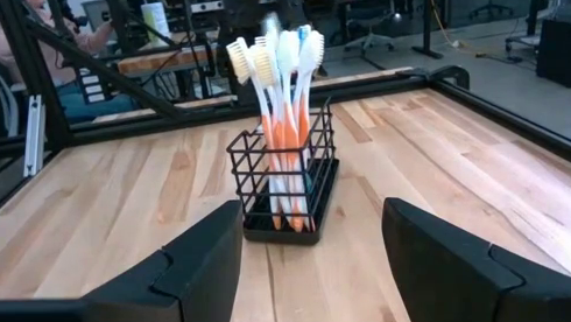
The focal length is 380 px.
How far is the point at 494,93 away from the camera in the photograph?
2.883 meters

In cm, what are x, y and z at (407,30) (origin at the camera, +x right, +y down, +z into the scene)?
(148.5, -158.8, 456.8)

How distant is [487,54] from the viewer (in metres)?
3.833

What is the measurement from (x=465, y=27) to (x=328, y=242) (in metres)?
5.171

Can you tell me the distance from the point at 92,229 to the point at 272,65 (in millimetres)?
308

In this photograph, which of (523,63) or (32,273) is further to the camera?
(523,63)

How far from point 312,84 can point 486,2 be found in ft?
15.348

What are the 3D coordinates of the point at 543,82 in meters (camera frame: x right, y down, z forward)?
(2.058, -0.628, 2.979)

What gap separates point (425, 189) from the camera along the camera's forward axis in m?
0.424

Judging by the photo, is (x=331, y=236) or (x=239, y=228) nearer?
(x=239, y=228)

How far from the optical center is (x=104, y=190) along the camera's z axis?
53.0cm

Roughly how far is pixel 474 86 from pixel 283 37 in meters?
3.247

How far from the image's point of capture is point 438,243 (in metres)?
0.075

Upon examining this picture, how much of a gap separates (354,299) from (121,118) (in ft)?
2.122

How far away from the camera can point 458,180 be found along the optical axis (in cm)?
43.3

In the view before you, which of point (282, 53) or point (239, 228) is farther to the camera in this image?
point (282, 53)

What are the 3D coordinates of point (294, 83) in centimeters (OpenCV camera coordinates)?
(0.8, -7.3, 35.4)

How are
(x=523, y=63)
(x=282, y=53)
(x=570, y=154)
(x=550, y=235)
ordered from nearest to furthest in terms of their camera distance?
(x=282, y=53)
(x=550, y=235)
(x=570, y=154)
(x=523, y=63)

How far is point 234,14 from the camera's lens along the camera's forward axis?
1.395 ft

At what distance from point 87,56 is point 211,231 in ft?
2.294

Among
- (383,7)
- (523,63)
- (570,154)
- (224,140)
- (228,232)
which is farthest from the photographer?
(383,7)

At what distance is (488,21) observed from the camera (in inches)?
179.07

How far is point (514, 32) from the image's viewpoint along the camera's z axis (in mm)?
4287
